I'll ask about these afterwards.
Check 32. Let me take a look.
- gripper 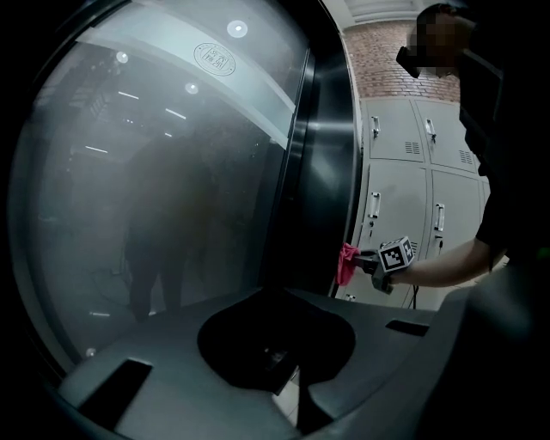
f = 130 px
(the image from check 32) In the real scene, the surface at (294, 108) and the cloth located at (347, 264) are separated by 0.66 m, point to point.
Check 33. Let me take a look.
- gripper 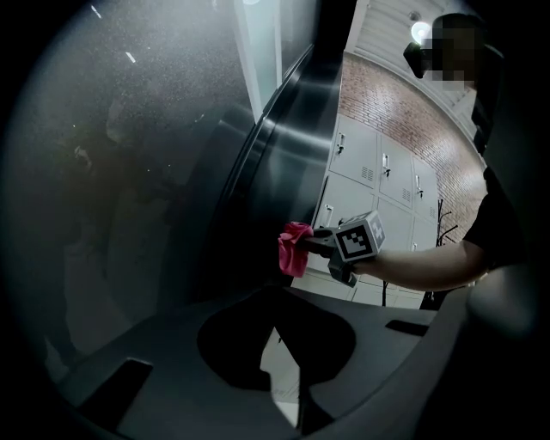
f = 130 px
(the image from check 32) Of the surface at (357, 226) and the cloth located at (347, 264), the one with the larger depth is the surface at (357, 226).
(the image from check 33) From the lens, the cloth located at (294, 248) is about 0.31 m away.
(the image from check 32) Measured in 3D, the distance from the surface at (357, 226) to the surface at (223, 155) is 0.56 m.
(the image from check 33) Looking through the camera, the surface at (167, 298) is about 0.17 m away.
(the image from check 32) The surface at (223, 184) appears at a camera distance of 0.31 m.
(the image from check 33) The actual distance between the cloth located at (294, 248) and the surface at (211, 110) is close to 0.32 m.
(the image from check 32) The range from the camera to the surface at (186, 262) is 0.25 m.
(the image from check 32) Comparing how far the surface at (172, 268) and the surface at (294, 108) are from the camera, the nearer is the surface at (172, 268).
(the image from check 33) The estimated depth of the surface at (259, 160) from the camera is 0.39 m.
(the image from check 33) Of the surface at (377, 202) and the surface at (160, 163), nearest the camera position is the surface at (160, 163).
